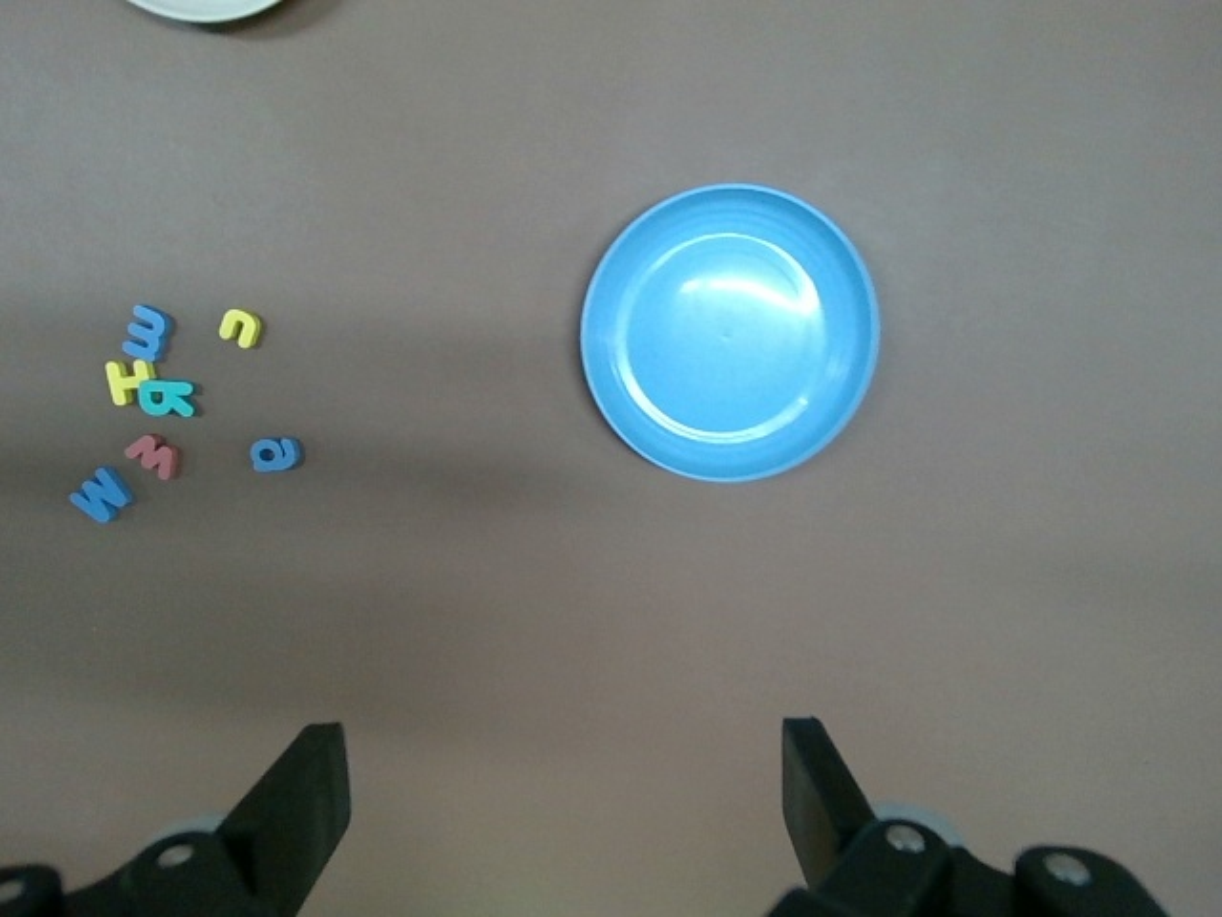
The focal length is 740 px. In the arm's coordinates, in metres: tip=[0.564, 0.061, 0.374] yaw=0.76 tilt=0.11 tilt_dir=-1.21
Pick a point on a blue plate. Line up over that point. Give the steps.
Blue plate: at (732, 314)
Spot straight below the gripper: (617, 435)
Error right in the image ≈ 0.080 m
Error up in the image ≈ 0.080 m
Image right, in the arm's axes = (cos(yaw), sin(yaw)) = (cos(0.76), sin(0.76)) = (0.725, 0.689)
Image up, in the arm's axes = (-sin(yaw), cos(yaw)) = (-0.689, 0.725)
Move = error right * image right + error up * image up = 0.080 * (0.725, 0.689) + 0.080 * (-0.689, 0.725) = (0.003, 0.113) m
Goal = tip + move = (0.564, 0.061) + (0.003, 0.113) = (0.567, 0.174) m
Length of the move = sqrt(0.003^2 + 0.113^2) = 0.113 m
Already lined up (within 0.02 m)? 0.113 >= 0.02, so no
